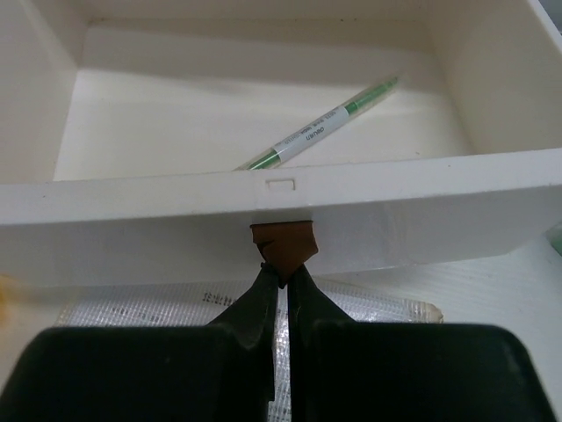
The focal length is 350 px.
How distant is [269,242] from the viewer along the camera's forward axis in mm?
133

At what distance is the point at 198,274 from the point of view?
0.184 meters

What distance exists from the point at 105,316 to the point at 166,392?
217 mm

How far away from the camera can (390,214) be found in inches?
5.42

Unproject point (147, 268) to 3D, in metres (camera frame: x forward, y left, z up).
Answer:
(0.169, 0.065, -0.027)

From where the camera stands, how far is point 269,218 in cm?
13.0

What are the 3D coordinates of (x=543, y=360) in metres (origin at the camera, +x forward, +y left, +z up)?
(0.220, -0.171, -0.095)

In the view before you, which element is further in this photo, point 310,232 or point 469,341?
point 310,232

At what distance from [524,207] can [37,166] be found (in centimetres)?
27.3

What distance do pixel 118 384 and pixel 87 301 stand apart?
22.3 cm

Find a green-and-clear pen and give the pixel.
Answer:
(320, 132)

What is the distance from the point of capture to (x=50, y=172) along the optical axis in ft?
0.765

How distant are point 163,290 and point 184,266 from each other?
6.8 cm

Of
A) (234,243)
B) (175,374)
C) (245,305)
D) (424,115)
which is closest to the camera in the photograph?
(175,374)

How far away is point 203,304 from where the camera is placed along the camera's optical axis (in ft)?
0.737

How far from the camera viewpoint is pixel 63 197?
12.3cm

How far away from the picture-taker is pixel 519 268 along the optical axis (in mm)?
250

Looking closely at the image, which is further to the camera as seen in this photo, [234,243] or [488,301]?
[488,301]
